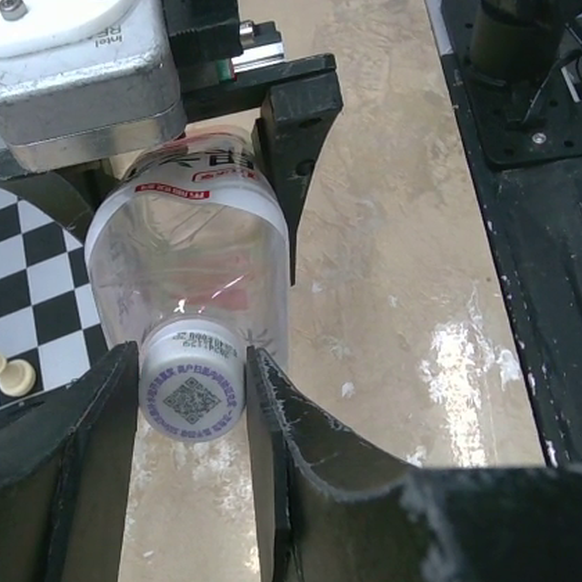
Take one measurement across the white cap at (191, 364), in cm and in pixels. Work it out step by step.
Actual size ≈ 3.3 cm
Opposite edges: (191, 319), (191, 441)
Size in pixels = 441 - 319 = 122 px
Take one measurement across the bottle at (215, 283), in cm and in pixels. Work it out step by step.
Actual size ≈ 6.8 cm
Opposite edges: (100, 315), (287, 264)
Size in pixels = √((287 - 100)² + (315 - 264)²) = 194 px
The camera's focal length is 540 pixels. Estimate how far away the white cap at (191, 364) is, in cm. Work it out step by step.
Distance from the camera = focal length × actual size / size in pixels = 540 × 3.3 / 122 = 14.6 cm
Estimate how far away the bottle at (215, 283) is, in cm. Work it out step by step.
Distance from the camera = focal length × actual size / size in pixels = 540 × 6.8 / 194 = 18.9 cm
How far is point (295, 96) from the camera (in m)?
0.17
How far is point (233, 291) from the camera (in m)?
0.17
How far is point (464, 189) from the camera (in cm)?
40.3
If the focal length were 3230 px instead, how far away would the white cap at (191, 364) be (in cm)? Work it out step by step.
Distance from the camera = focal length × actual size / size in pixels = 3230 × 3.3 / 122 = 87.4 cm
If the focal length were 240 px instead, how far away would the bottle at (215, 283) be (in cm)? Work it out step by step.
Distance from the camera = focal length × actual size / size in pixels = 240 × 6.8 / 194 = 8.4 cm
